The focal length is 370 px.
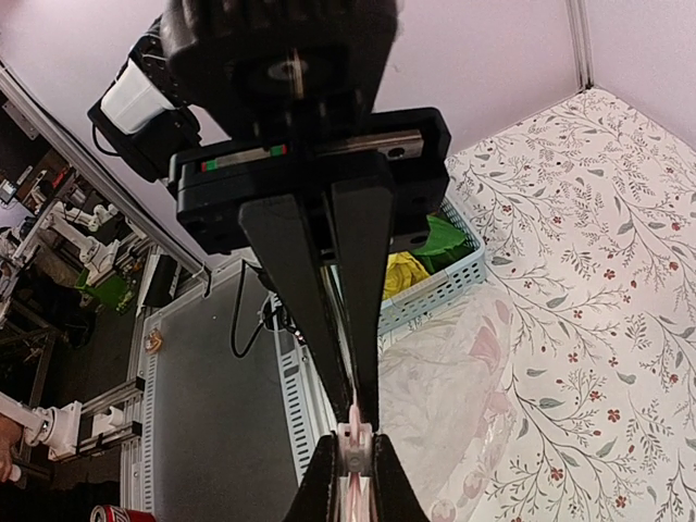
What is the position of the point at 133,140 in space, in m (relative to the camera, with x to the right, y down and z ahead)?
(-0.246, -0.135, 0.358)

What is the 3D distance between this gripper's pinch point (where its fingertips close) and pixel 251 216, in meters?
0.073

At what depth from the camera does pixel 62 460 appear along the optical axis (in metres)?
0.676

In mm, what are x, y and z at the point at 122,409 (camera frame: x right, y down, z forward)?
(-539, 356, 717)

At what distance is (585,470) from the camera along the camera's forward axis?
31.3 cm

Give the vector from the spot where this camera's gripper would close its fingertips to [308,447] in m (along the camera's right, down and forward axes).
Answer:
(-0.061, 0.219, 0.394)

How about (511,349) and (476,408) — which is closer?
(476,408)

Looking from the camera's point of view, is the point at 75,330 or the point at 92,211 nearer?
the point at 92,211

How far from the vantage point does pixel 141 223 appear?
0.693m

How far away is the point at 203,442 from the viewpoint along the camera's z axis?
568 millimetres

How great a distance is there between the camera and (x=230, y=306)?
74.8 centimetres

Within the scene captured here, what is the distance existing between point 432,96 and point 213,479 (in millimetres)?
812

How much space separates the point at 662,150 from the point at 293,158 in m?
0.716

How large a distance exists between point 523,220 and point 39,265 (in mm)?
3610

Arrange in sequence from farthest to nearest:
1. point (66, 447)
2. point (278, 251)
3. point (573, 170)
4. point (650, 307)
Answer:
point (66, 447) > point (573, 170) > point (650, 307) > point (278, 251)

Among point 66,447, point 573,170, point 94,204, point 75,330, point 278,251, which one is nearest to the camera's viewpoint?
point 278,251

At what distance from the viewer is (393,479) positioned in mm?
69

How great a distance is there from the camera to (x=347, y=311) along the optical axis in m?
0.109

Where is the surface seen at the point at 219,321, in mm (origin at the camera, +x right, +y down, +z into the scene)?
(-272, 129, 734)

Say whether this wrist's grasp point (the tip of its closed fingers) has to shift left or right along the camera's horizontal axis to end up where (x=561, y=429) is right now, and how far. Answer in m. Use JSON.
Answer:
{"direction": "right", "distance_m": 0.249}

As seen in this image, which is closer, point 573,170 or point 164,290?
point 573,170

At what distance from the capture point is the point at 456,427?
1.323ft

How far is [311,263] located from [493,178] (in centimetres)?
61.4

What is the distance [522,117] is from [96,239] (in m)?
1.397

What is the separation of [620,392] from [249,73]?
48.5cm

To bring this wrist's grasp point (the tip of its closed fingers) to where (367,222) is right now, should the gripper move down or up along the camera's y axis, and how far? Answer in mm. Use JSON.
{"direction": "up", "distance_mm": 63}

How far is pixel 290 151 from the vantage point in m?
0.113
